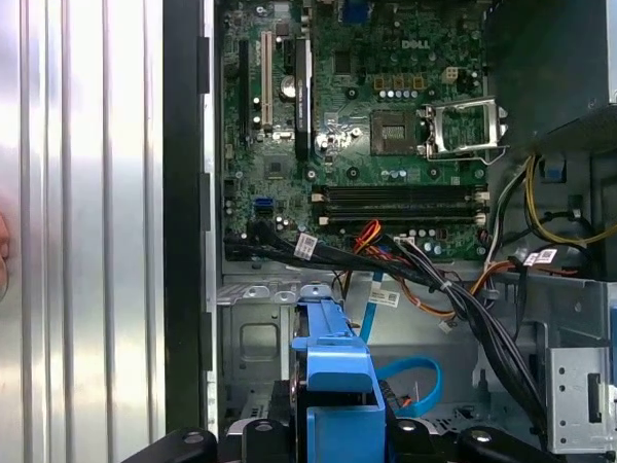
What distance is the point at 542,132 from the camera at, in metres? Format: JSON
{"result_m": 0.31}

Please report the distance between the lens and the blue carrier at pixel 336,365. [metres] Format: JSON
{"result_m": 0.11}

Work out how far the point at 364,339 is from the camera's viewpoint. [metres] Format: JSON
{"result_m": 0.33}

Estimate depth: the cage at pixel 248,340. [metres] Format: JSON
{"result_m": 0.38}

So how far away from us is the point at 192,315 in this picture, in metres? Format: JSON
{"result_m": 0.21}

Can you tell me which is farther away, the point at 119,406 or the point at 172,188? Format: JSON
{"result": "point at 119,406"}

What's the depth of the point at 387,74 in this frame, in metres? Format: JSON
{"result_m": 0.39}

